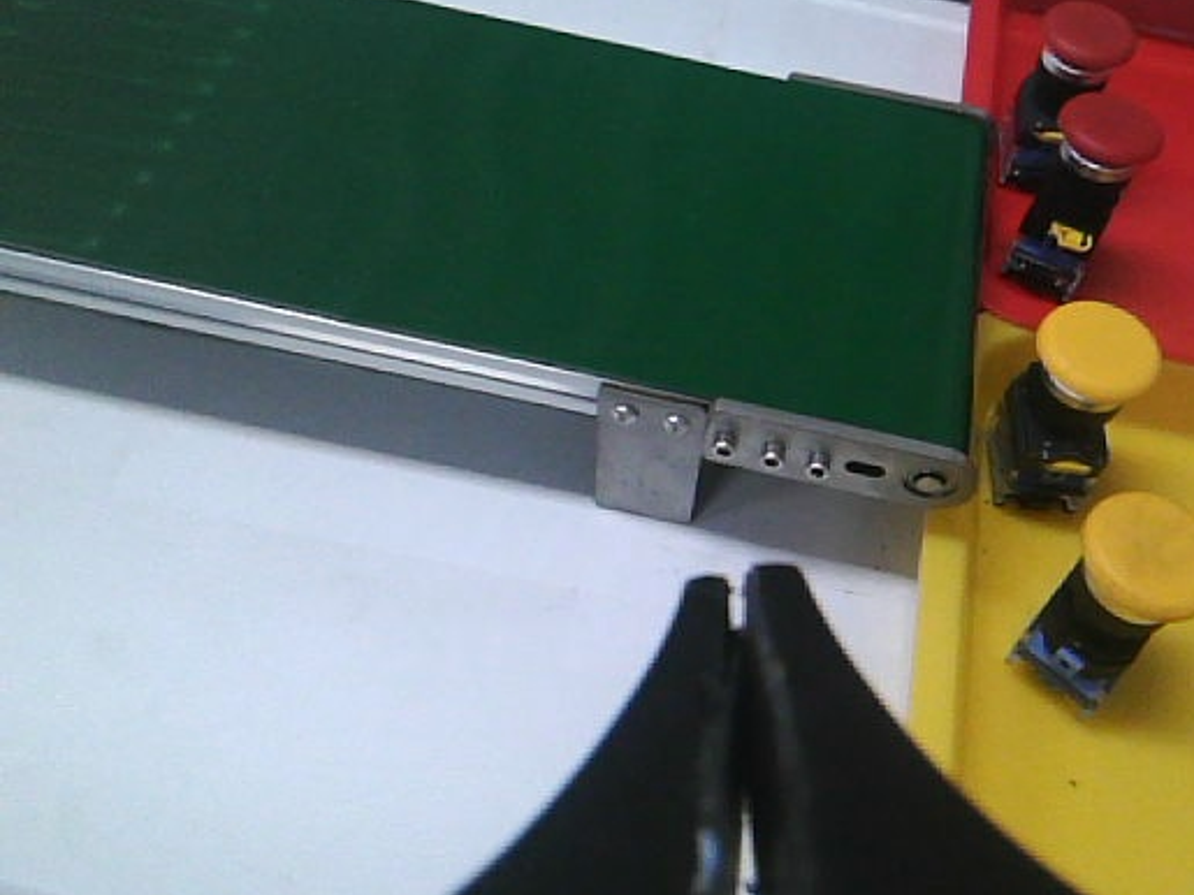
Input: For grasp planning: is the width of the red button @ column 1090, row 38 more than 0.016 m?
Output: Yes
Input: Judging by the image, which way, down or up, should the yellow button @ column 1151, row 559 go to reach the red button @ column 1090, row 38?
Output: Up
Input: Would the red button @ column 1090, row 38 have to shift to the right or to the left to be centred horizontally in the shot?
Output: Left
